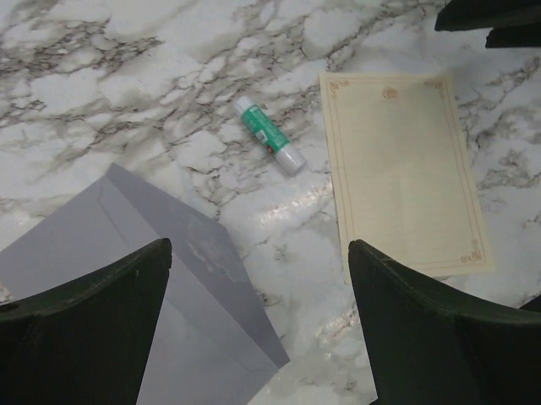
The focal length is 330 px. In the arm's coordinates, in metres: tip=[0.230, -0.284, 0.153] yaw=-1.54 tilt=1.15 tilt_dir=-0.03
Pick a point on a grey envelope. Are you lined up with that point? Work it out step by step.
Grey envelope: pixel (205, 360)
Spot straight below the gripper: (242, 271)
Offset right in the picture ≈ -0.027 m
Offset up in the picture ≈ -0.070 m
Picture right, in the arm's axes = (cos(yaw), sin(yaw)) = (cos(-1.54), sin(-1.54)) = (0.031, -1.000)
Picture up, in the arm's axes = (-sin(yaw), cos(yaw)) = (1.000, 0.031)
Move = offset right · picture right + offset up · picture up = -0.027 · (0.031, -1.000) + (-0.070) · (1.000, 0.031) = (-0.071, 0.025) m
Target = tip + move = (0.230, -0.284) + (-0.071, 0.025) = (0.159, -0.259) m
Distance to move = √((-0.071)² + 0.025²) = 0.075 m
Lined up (within 0.02 m)? 0.075 ≥ 0.02, so no
